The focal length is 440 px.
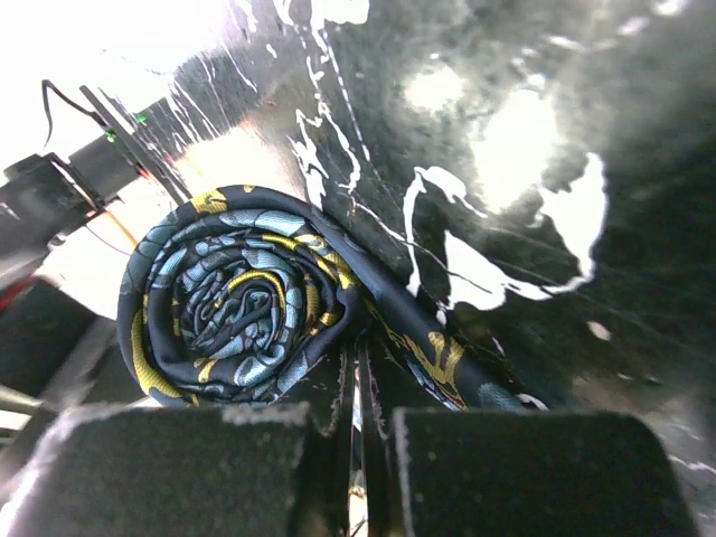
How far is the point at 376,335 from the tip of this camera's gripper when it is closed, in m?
0.03

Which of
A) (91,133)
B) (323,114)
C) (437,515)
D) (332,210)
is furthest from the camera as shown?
(91,133)

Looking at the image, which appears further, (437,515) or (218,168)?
(218,168)

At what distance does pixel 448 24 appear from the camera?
0.04m

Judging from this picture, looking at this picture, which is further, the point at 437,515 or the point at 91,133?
the point at 91,133

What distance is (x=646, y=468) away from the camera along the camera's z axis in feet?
0.10

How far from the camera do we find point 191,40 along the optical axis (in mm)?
108

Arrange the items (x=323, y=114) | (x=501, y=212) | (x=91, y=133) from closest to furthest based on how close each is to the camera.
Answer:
(x=501, y=212) → (x=323, y=114) → (x=91, y=133)

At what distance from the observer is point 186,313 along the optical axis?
138 millimetres

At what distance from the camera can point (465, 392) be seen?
0.09 metres

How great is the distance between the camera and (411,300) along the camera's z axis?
10.3 cm

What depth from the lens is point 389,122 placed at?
0.208 feet

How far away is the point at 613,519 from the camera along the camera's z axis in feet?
0.10

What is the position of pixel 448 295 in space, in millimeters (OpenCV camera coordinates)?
(17, 5, 89)

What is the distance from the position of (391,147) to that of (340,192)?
0.03 metres

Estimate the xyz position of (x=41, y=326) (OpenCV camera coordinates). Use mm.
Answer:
(-151, 25, 204)

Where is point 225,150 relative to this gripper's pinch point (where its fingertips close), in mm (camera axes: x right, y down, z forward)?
(-49, -65, 12)

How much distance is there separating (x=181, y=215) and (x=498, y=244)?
0.330ft

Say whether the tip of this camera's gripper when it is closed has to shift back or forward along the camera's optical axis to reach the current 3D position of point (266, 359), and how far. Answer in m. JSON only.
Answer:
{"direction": "back", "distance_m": 0.027}

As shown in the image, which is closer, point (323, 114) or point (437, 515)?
point (437, 515)

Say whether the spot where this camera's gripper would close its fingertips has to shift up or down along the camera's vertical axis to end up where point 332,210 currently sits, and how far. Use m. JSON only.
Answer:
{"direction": "up", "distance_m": 0.035}

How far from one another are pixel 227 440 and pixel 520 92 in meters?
0.04

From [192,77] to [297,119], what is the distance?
0.06 m

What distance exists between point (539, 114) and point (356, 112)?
3.4 centimetres

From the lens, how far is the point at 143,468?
31mm

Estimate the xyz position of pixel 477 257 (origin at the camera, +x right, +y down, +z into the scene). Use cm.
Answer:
(1.8, -0.2, 7.0)

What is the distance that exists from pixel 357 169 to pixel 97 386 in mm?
188
